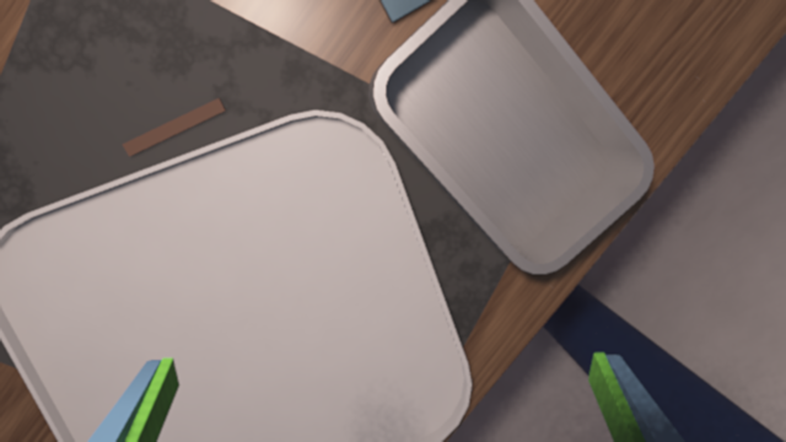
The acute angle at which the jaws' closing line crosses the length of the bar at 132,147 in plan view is 25°.
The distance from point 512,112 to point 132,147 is 0.278 m.
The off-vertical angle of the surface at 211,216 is 90°.
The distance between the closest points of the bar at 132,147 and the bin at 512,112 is 0.103 m.
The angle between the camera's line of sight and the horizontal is 77°.
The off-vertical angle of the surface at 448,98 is 90°.
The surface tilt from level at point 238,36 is 0°.
